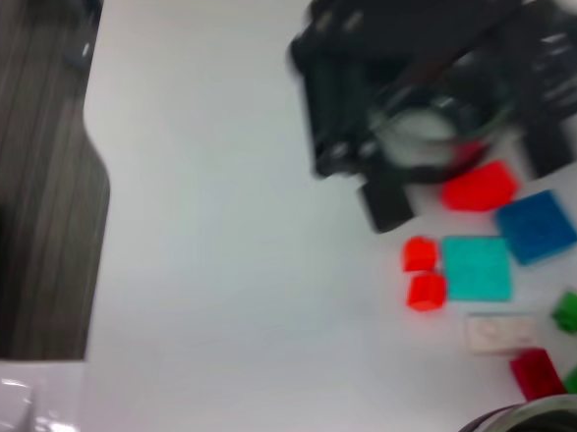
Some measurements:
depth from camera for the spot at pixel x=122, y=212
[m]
0.329 m
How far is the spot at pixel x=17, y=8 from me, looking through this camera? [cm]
138.0 cm
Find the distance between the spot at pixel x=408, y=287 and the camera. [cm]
30.5 cm
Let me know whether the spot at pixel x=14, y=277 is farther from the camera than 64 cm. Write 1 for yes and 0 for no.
1
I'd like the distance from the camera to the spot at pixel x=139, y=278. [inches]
12.3 in
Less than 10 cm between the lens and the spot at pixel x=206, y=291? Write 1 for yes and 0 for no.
0
